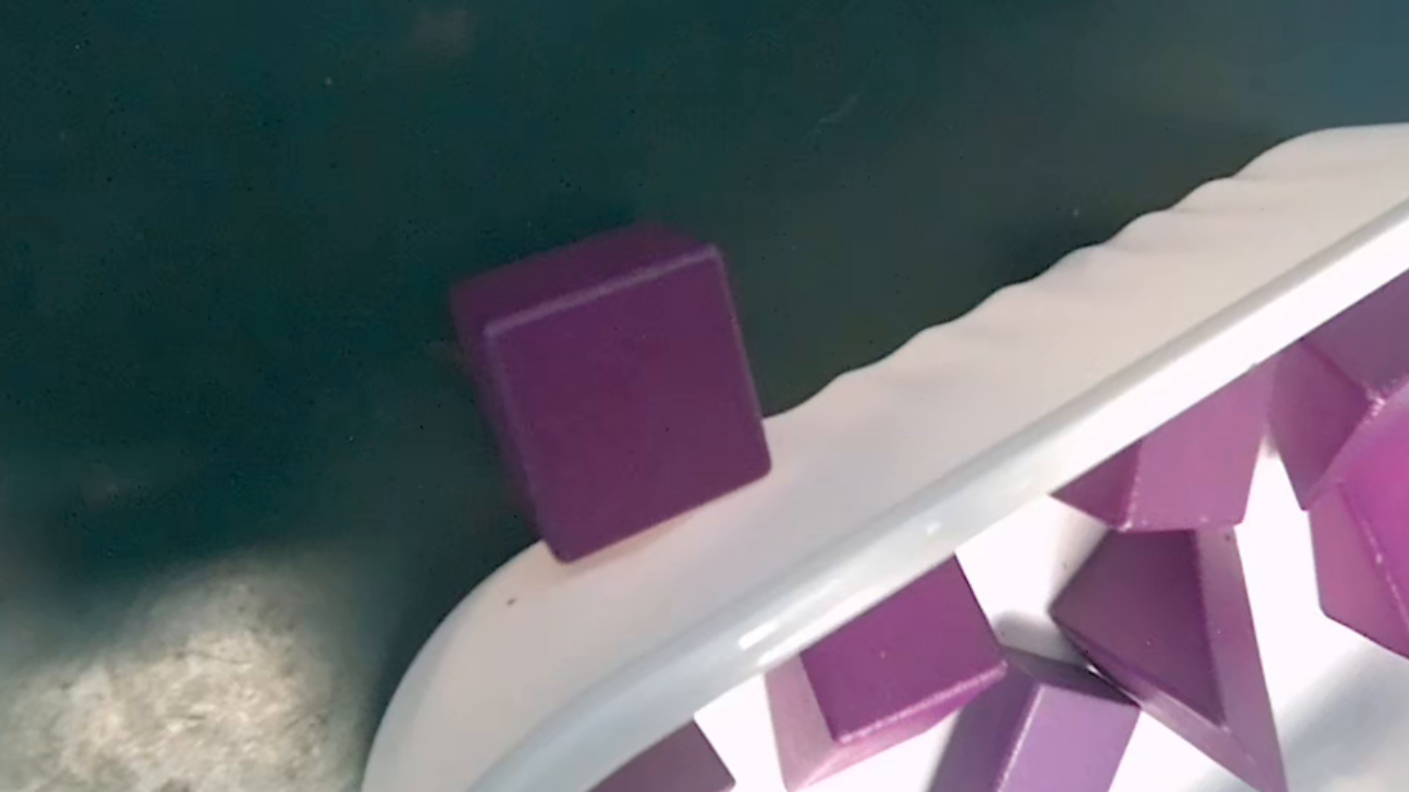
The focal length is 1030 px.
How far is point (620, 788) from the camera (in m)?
0.127
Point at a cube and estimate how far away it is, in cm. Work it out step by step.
Position in the image: (601, 331)
Endpoints: (493, 429), (743, 345)
Span in pixels = sqrt((743 - 493)^2 + (429 - 345)^2) = 264 px
Actual span: about 3.0 cm
Depth = focal length * actual span / span in pixels = 1030 * 3.0 / 264 = 11.7 cm
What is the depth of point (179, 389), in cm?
12.4
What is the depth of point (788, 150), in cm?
15.2
